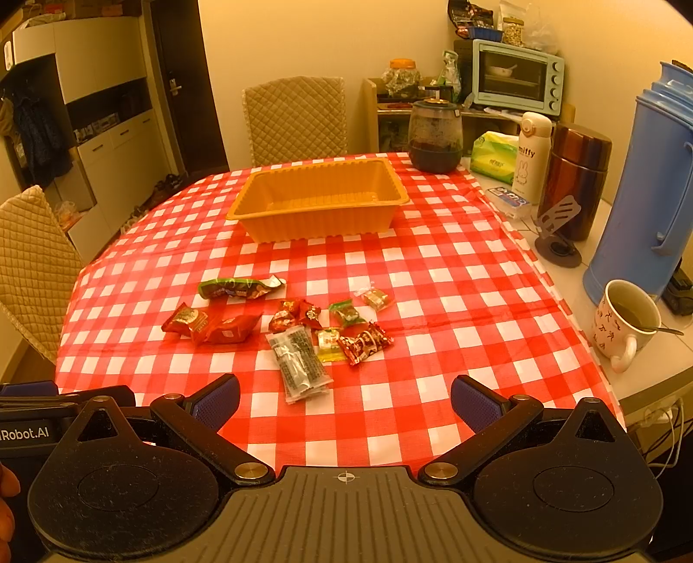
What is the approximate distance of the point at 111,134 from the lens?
1.877 metres

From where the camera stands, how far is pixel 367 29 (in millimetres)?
1111

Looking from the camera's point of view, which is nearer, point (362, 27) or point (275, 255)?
point (275, 255)

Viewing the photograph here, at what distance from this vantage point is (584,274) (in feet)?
1.318

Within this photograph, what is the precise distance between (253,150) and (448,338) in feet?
4.139

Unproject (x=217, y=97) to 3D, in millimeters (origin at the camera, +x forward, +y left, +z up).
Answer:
(1301, 641, 1012)

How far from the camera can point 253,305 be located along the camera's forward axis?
1.352ft

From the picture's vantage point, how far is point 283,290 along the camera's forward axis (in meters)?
0.429

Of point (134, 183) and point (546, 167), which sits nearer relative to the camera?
point (546, 167)

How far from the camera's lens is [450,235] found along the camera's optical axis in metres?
0.492

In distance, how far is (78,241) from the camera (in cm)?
168.0

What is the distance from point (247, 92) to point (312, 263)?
1101 millimetres

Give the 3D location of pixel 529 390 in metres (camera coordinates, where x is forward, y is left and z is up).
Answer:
(0.287, -0.190, -0.094)

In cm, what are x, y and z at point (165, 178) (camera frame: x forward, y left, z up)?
(281.9, 186.7, 125.9)

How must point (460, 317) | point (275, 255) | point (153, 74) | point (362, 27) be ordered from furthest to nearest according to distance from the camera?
1. point (153, 74)
2. point (362, 27)
3. point (275, 255)
4. point (460, 317)

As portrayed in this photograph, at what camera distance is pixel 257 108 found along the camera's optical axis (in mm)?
1162

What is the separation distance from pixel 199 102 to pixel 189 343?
128.29 inches

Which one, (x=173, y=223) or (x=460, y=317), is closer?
(x=460, y=317)

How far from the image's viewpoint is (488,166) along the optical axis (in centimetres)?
66.2

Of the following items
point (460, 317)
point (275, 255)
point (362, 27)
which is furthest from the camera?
point (362, 27)

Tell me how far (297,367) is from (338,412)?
0.195ft

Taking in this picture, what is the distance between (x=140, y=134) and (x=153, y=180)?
1.661ft

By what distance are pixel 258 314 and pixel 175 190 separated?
302.0cm
